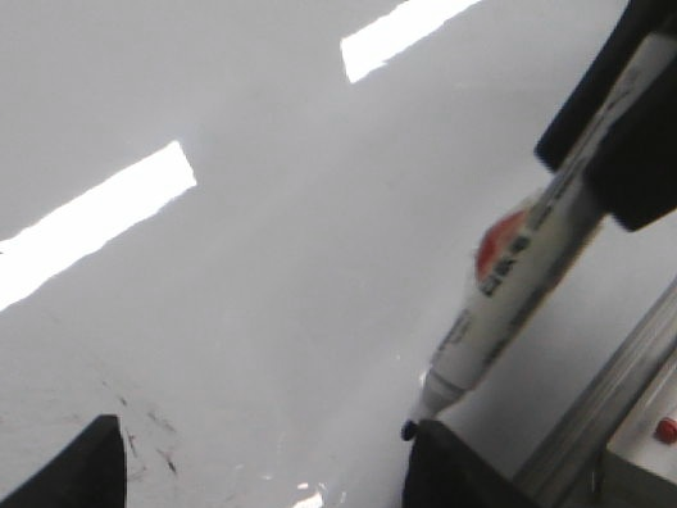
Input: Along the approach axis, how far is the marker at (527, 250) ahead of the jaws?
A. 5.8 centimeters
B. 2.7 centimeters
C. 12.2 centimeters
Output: A. 5.8 centimeters
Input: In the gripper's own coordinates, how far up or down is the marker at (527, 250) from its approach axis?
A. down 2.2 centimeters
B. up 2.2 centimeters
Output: B. up 2.2 centimeters
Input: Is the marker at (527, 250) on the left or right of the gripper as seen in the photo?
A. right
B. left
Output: A. right
